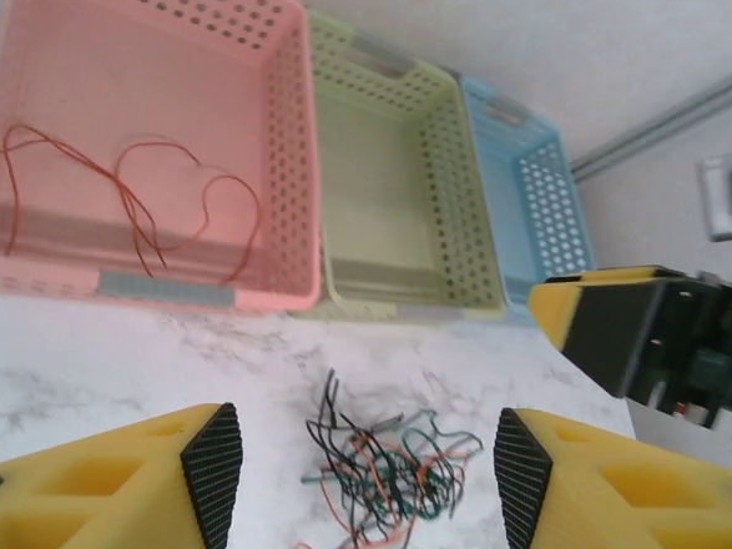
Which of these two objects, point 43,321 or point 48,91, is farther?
point 48,91

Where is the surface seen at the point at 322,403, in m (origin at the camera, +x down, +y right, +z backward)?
(0.112, -0.038, -0.420)

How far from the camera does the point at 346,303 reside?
36.8 centimetres

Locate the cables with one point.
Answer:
[379, 476]

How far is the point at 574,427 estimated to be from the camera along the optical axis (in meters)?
0.08

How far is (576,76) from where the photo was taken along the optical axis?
65.4 cm

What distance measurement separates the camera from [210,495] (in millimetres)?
80

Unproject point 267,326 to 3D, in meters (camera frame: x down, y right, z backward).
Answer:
(0.044, -0.084, -0.415)

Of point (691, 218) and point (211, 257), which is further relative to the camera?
point (691, 218)

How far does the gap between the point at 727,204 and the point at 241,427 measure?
1.114 feet

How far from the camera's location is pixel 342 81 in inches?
21.09

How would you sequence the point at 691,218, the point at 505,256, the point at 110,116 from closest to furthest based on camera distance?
the point at 110,116 → the point at 505,256 → the point at 691,218

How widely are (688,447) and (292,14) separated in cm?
78.8

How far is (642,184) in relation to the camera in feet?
2.67

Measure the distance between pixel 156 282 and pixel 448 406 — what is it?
1.094 feet

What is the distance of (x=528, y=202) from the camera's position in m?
0.71

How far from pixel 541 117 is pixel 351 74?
0.30 m

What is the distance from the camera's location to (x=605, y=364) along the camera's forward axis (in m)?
0.23
